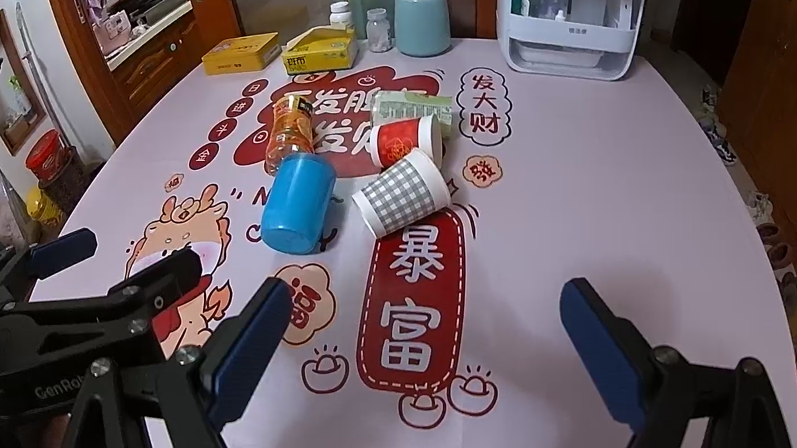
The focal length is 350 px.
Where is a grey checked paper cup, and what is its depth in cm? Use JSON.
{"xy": [404, 192], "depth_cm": 34.0}
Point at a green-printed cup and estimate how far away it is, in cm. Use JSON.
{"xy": [415, 107], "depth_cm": 44.1}
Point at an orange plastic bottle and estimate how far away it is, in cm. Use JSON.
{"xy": [292, 132], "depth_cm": 41.5}
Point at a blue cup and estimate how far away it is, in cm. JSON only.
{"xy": [298, 203], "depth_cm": 34.1}
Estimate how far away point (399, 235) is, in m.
0.37
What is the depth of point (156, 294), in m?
0.10
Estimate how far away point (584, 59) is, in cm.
56.6
